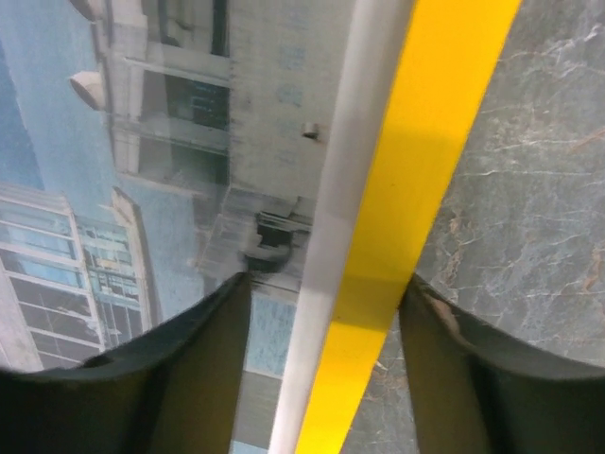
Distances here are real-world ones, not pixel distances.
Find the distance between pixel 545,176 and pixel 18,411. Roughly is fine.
128 mm
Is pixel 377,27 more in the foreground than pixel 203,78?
yes
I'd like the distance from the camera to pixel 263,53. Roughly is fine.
111 mm
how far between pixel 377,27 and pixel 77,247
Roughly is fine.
143 mm
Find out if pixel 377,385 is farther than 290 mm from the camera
no
